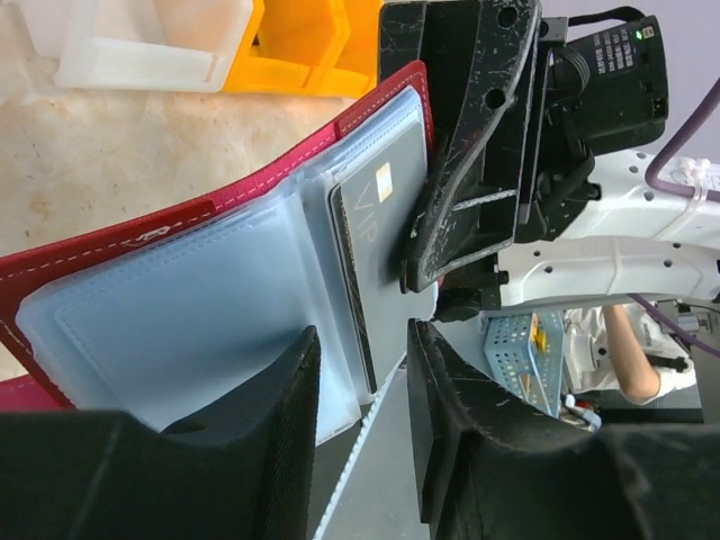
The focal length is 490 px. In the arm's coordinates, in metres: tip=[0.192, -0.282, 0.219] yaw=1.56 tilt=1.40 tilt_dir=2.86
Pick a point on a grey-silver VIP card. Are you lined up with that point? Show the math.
Grey-silver VIP card: pixel (374, 199)
Where the gripper would land if it went straight down: (38, 383)
Offset right in the picture ≈ -0.014 m, after correcting for the viewing angle (in raw pixels, the point is right of the landing spot)
Offset up in the picture ≈ 0.037 m
Picture right, in the arm's axes = (cos(yaw), sin(yaw)) = (cos(1.56), sin(1.56)) = (0.011, 1.000)
Picture up, in the arm's axes = (-sin(yaw), cos(yaw)) = (-1.000, 0.011)
Move = offset right × picture right + offset up × picture up = -0.014 × (0.011, 1.000) + 0.037 × (-1.000, 0.011) = (-0.037, -0.014) m
Goal = tip + move = (0.192, -0.282) + (-0.037, -0.014) = (0.155, -0.296) m
Distance to move = √((-0.037)² + (-0.014)²) = 0.040 m
Lined up (within 0.02 m)? 0.040 ≥ 0.02, so no
